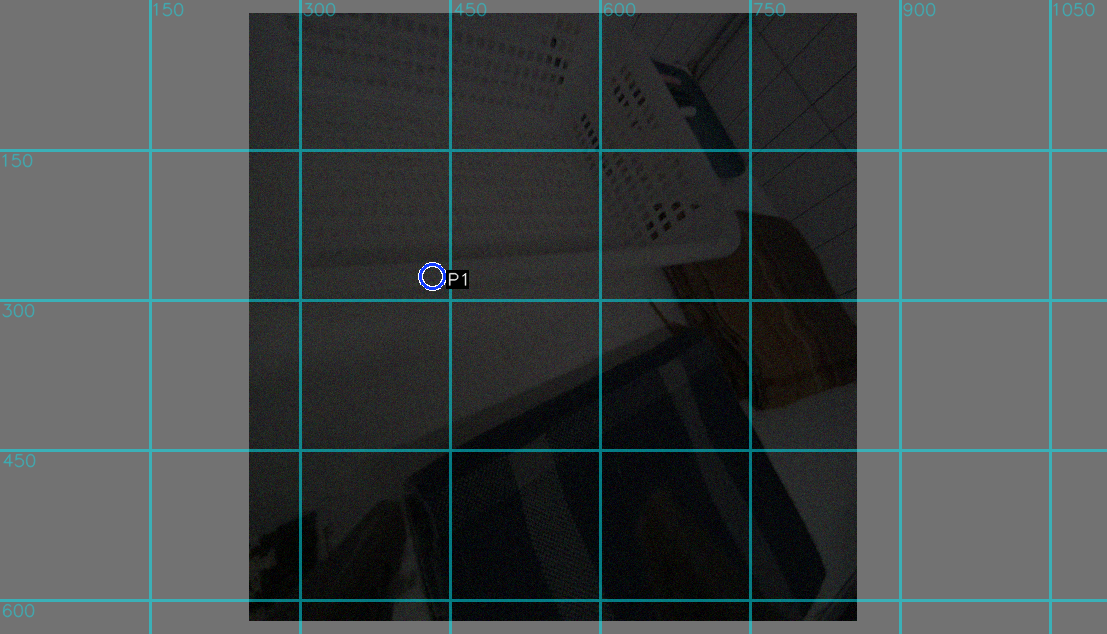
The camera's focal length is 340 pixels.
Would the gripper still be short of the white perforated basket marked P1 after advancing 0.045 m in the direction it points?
yes
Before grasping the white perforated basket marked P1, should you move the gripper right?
no
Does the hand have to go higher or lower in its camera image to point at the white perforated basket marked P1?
Up, in the image.
